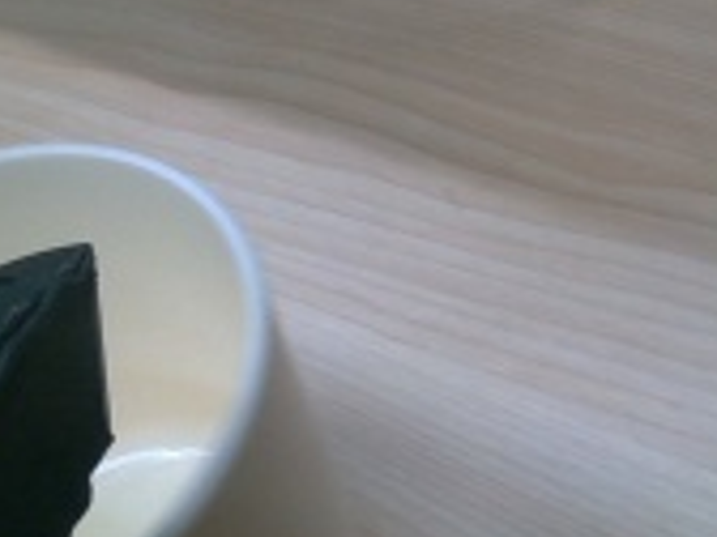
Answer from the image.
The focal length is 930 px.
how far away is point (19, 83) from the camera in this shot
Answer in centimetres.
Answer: Depth: 30.4 cm.
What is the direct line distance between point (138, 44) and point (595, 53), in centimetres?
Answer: My estimate is 14.9 cm.
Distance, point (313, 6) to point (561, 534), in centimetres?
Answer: Looks like 19.4 cm.
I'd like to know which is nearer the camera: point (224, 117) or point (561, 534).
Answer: Going with point (561, 534).
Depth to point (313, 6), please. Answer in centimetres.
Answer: Its depth is about 30.9 cm.
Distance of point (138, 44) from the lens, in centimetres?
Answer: Somewhere near 30.8 cm.
